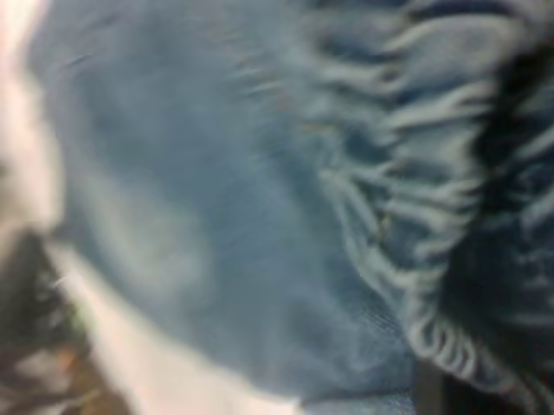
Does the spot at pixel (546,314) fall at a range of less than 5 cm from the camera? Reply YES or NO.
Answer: NO
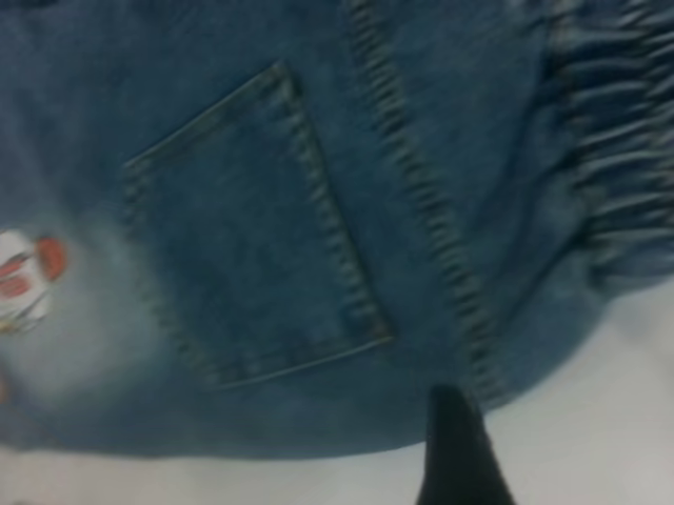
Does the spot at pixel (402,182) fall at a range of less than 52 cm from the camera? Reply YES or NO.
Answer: YES
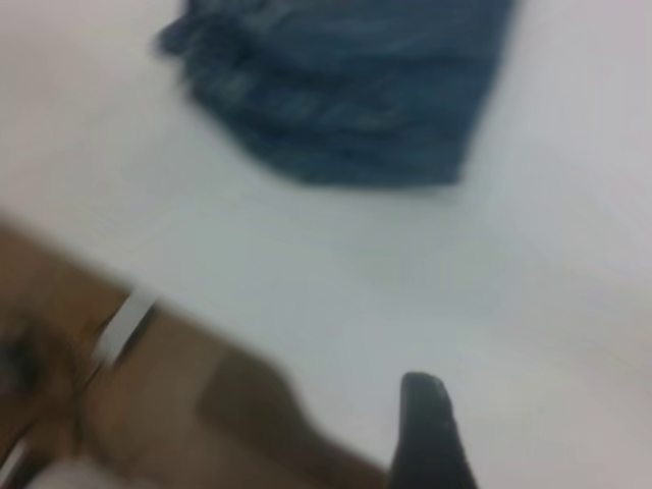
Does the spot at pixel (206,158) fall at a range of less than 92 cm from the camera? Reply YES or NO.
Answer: YES
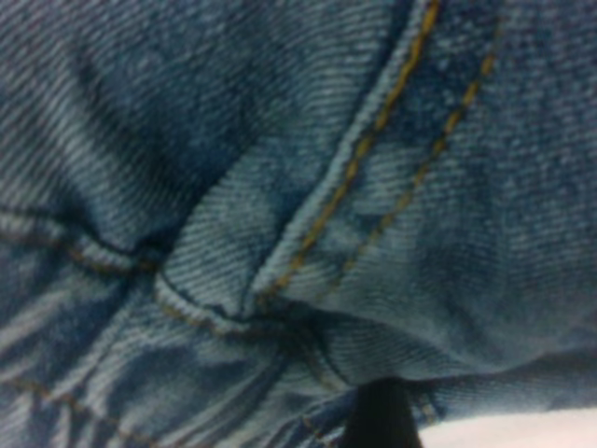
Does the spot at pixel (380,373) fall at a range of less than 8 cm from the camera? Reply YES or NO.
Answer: NO
